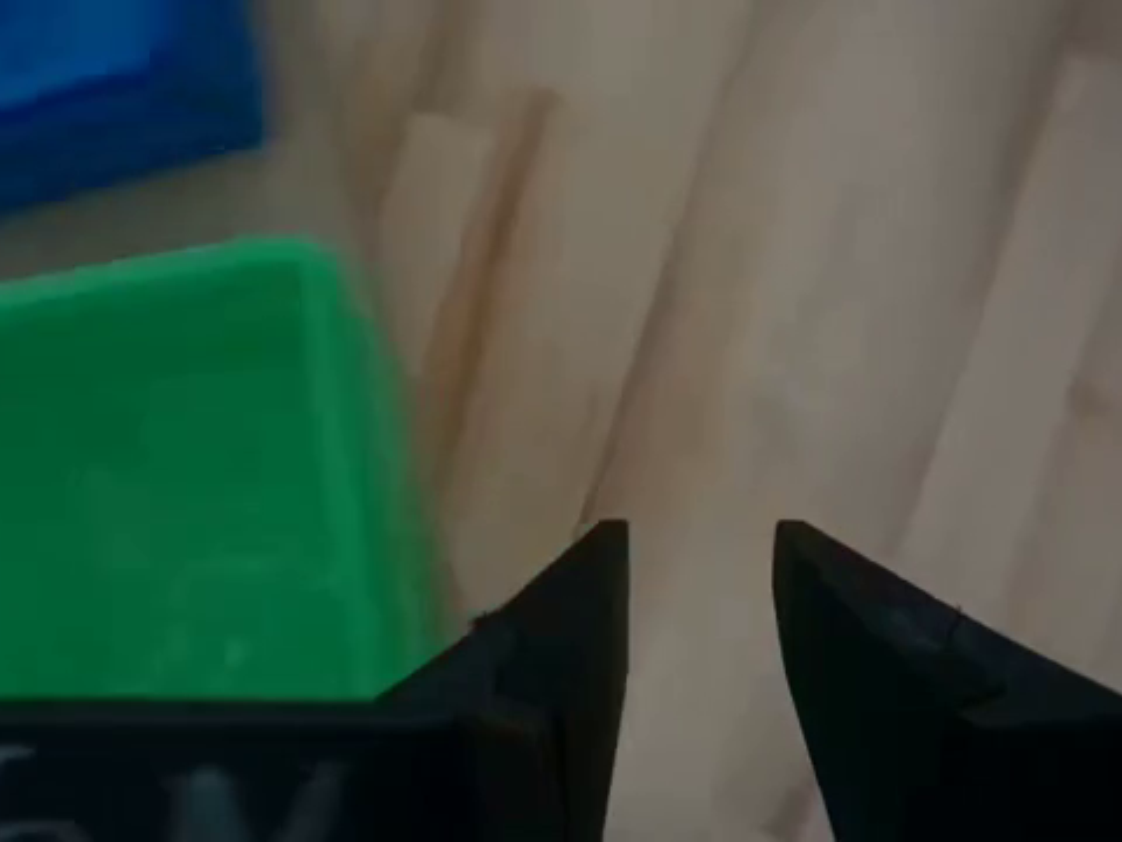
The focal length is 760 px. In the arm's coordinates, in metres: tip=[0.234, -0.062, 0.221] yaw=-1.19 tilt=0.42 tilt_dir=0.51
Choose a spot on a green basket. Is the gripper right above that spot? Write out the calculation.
Green basket: pixel (160, 539)
Spot straight below the gripper: (695, 504)
Error right in the picture: about -0.244 m
Error up in the picture: about -0.015 m
Picture right, in the arm's axes = (cos(yaw), sin(yaw)) = (cos(-1.19), sin(-1.19)) = (0.372, -0.928)
Picture up, in the arm's axes = (-sin(yaw), cos(yaw)) = (0.928, 0.372)
Move = error right * picture right + error up * picture up = -0.244 * (0.372, -0.928) + (-0.015) * (0.928, 0.372) = (-0.105, 0.221) m
Goal = tip + move = (0.234, -0.062) + (-0.105, 0.221) = (0.129, 0.159) m
Distance to move = sqrt((-0.105)^2 + 0.221^2) = 0.245 m
Lined up (within 0.02 m)? 0.245 >= 0.02, so no
